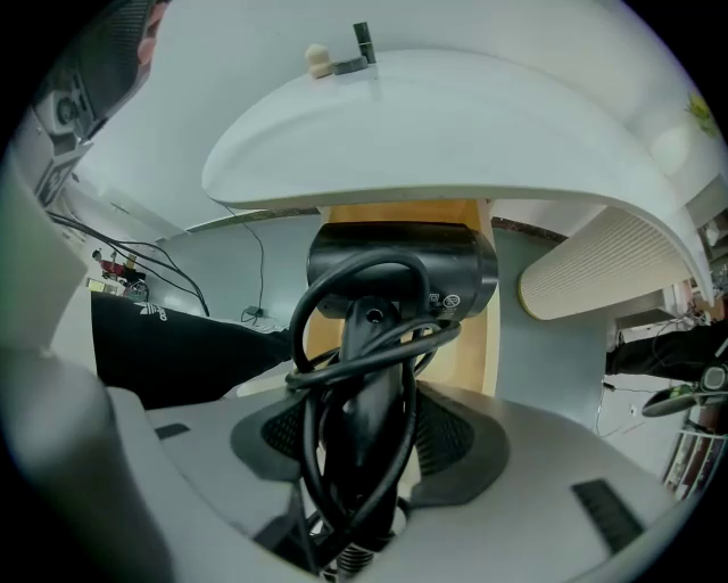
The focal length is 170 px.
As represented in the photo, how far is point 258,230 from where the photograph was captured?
1.031m

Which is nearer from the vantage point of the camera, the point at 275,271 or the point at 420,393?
the point at 420,393

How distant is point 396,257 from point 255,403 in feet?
0.339

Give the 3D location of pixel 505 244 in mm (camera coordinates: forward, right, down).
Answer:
(721, 715, -264)

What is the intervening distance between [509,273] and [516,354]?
1.244 ft

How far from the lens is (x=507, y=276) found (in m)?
0.684

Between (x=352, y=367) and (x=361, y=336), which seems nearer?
(x=352, y=367)

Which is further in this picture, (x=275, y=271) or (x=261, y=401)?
(x=275, y=271)

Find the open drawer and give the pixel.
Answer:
(471, 349)

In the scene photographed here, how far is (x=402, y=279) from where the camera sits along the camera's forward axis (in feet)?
0.355

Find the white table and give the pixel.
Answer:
[455,124]

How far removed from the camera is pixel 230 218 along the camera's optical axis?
1.052 meters

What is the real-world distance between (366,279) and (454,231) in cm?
7.5

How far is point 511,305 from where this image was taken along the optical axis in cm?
65.2

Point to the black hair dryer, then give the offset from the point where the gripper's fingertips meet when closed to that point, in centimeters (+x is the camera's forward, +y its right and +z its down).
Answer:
[391,273], offset (0.1, 2.3, -6.7)

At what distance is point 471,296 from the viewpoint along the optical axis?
0.370 feet

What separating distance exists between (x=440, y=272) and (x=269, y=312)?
95.8 centimetres

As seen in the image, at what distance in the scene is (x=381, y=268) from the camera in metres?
0.108

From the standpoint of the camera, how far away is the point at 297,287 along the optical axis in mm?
864

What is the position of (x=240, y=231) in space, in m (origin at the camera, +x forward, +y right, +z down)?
(1.074, -0.948, -0.480)
